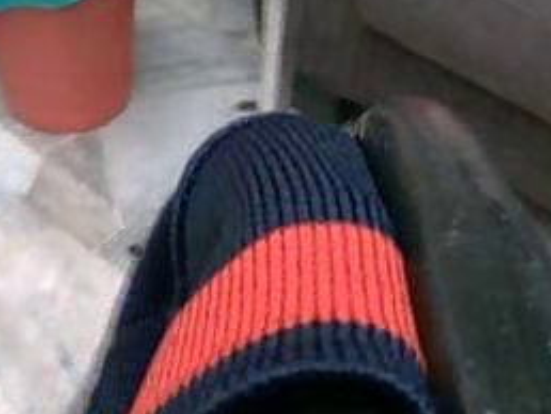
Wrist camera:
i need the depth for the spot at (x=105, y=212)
Approximately 1134mm
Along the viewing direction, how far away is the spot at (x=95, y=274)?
Approximately 1053mm
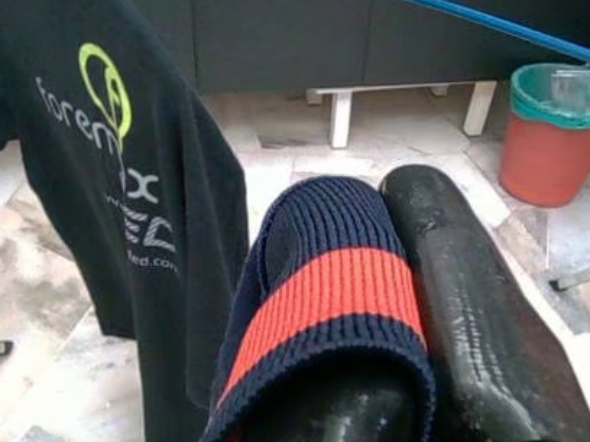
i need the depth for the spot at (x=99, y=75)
Approximately 410mm
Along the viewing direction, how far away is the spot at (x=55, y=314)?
Approximately 1054mm
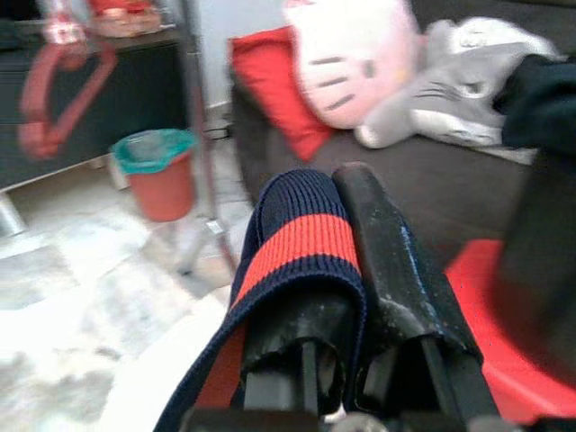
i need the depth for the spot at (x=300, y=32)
Approximately 843mm
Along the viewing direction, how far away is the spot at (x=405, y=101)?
Approximately 853mm
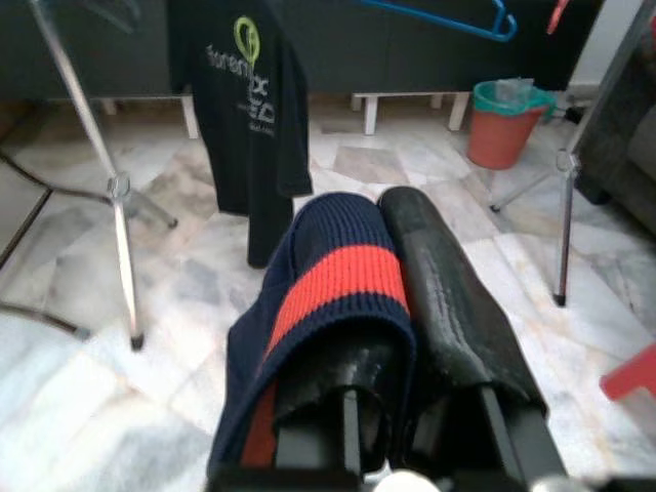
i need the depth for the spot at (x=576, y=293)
Approximately 1123mm
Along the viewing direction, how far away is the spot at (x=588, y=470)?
Approximately 796mm
